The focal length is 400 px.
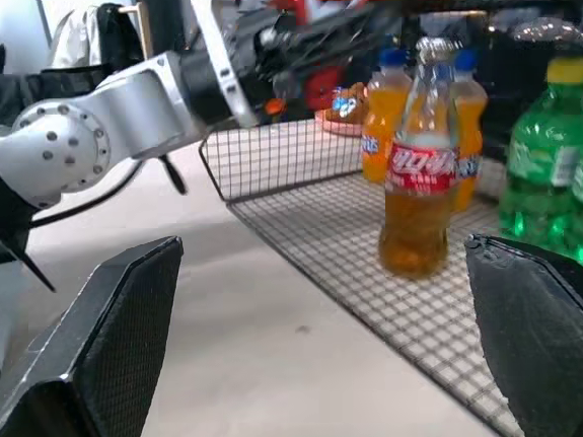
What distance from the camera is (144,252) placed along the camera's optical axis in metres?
0.085

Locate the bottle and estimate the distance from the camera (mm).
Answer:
(419, 187), 296 mm

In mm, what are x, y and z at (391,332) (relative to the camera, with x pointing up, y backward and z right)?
(-77, -273, 68)

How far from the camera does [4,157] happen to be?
23.4 centimetres

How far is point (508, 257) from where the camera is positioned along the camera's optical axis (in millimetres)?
83

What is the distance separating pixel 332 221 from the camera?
1.376ft

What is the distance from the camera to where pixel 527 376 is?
7.5 centimetres

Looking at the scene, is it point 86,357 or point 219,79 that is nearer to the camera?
point 86,357

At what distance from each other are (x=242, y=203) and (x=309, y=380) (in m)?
0.260

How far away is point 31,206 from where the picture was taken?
25.6 cm

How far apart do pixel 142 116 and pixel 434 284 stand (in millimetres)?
252

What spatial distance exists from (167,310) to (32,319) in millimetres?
255

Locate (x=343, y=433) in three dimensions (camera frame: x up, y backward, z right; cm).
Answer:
(-11.0, -20.6, 2.6)

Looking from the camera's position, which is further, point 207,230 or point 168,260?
point 207,230

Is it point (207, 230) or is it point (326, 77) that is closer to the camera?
point (326, 77)

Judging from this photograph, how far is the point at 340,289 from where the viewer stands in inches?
12.48

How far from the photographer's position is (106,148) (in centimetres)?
25.5
